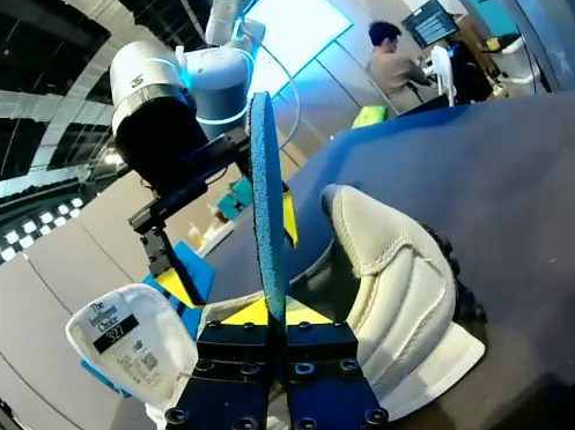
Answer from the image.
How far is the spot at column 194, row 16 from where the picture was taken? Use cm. Somewhere near 387.4 centimetres.
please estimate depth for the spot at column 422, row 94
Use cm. Around 142.5 centimetres.
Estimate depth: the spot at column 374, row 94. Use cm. Its depth is about 179.3 centimetres.
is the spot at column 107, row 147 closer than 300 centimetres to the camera No.
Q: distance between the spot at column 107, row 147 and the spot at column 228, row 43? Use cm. Approximately 633.7 centimetres.
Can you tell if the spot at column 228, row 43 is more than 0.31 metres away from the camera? Yes.
